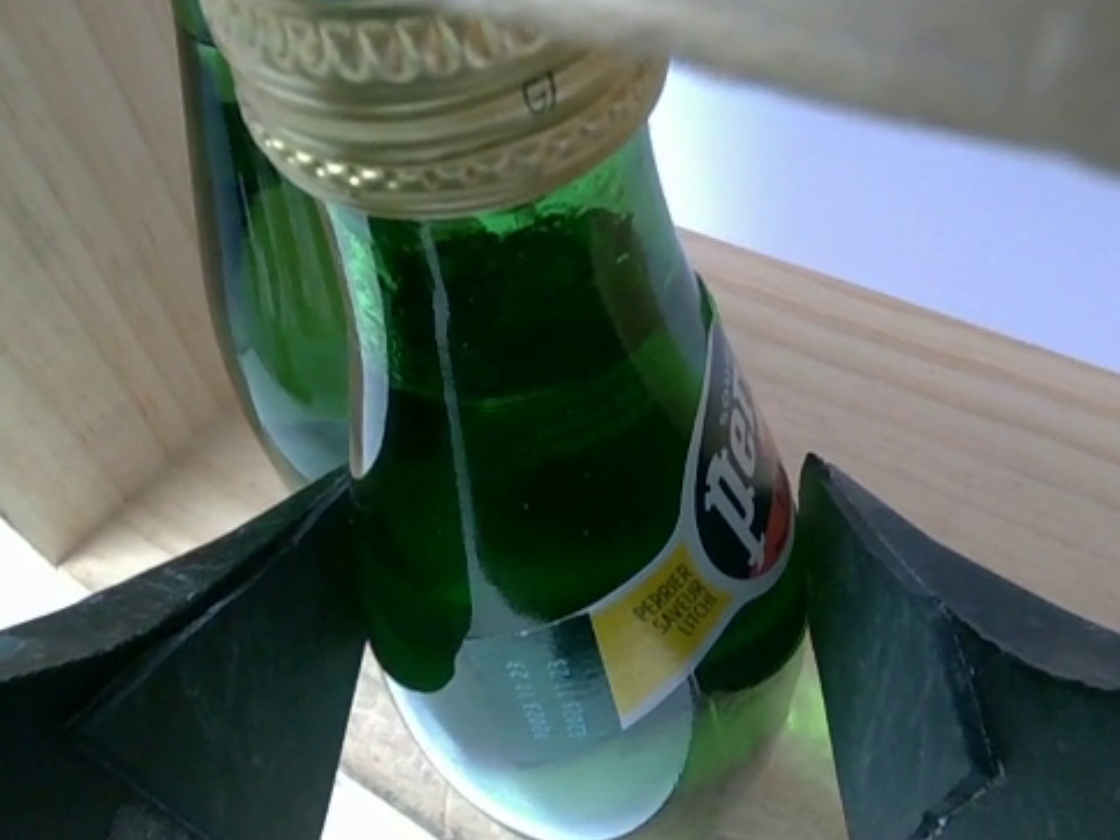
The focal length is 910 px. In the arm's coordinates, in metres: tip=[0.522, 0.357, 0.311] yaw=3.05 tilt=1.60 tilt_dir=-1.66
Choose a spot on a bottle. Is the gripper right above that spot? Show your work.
Bottle: pixel (581, 584)
Spot straight below the gripper: (634, 653)
Gap right in the image ~ 0.003 m
Gap up in the image ~ -0.039 m (as if seen from straight overhead; perspective puts the point's pixel above the landing spot)
Image right, in the arm's axes = (cos(yaw), sin(yaw)) = (cos(3.05), sin(3.05)) = (-0.996, 0.091)
Image up, in the arm's axes = (-sin(yaw), cos(yaw)) = (-0.091, -0.996)
Move = gap right * image right + gap up * image up = 0.003 * (-0.996, 0.091) + (-0.039) * (-0.091, -0.996) = (0.001, 0.039) m
Target = tip + move = (0.522, 0.357) + (0.001, 0.039) = (0.523, 0.396) m
Distance to move = sqrt(0.001**2 + 0.039**2) = 0.039 m
Lined up (within 0.02 m)? 0.039 >= 0.02, so no
